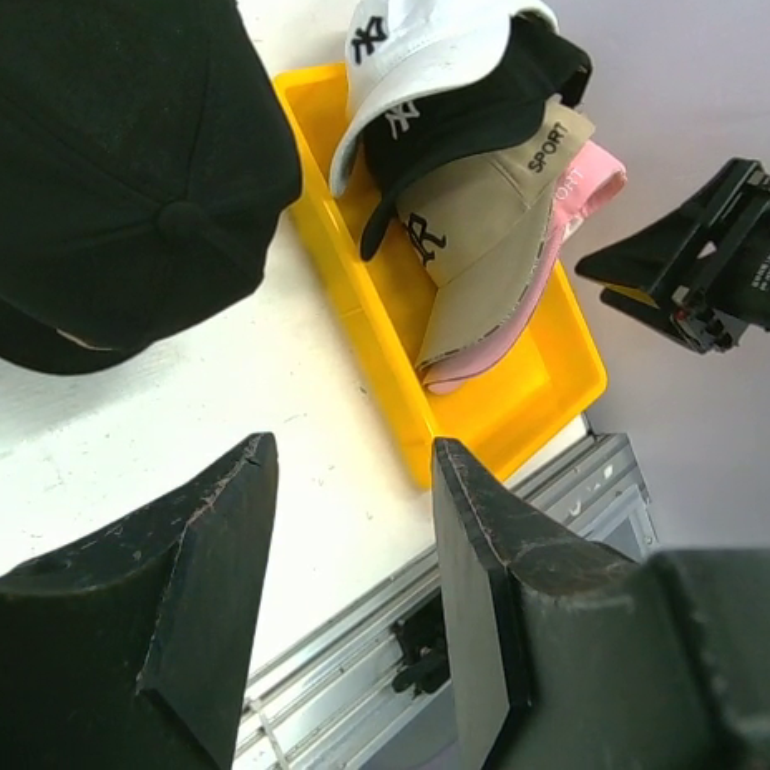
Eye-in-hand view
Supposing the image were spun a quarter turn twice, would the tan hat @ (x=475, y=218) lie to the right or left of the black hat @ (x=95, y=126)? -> Left.
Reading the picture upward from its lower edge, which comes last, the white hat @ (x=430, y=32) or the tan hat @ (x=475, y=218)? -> The white hat.
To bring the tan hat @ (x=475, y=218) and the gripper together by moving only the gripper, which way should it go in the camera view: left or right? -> Right.
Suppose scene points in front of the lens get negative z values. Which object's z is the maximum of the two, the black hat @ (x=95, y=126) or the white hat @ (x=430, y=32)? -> The black hat.
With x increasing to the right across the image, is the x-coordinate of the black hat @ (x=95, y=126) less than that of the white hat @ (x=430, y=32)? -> Yes.
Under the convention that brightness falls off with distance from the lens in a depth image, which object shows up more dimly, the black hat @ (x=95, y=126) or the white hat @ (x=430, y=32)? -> The white hat.
